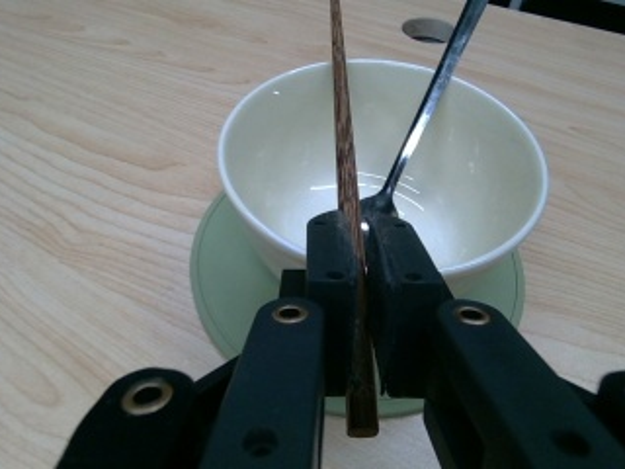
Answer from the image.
- the cream ceramic bowl at <495, 176> distance from the steel fork at <426, 108> (m): 0.042
- viewer distance to the cream ceramic bowl at <495, 176> (m): 0.178
- the steel fork at <426, 108> depth (m): 0.188
- depth reading for pixel <129, 317> (m): 0.189
- distance pixel <129, 317> to pixel <36, 409> (m): 0.047
- pixel <67, 301> range from camera (m): 0.194
- distant one of pixel <354, 399>, pixel <36, 409>: pixel <36, 409>
- pixel <430, 344> distance to camera (m): 0.076
